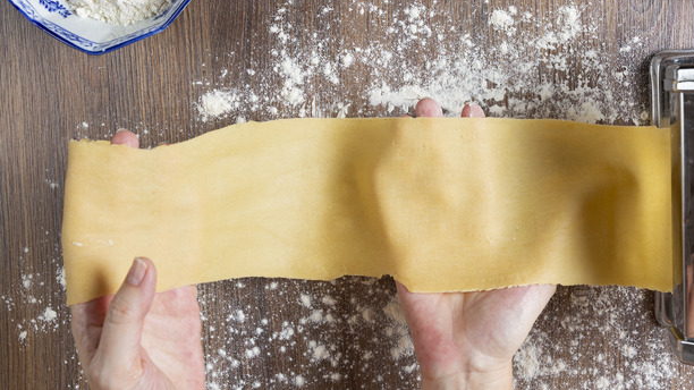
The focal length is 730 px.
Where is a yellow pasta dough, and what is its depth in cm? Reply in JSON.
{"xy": [375, 204], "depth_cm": 53.6}
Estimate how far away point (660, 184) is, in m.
0.530
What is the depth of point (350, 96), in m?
0.565
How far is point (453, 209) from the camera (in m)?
0.533
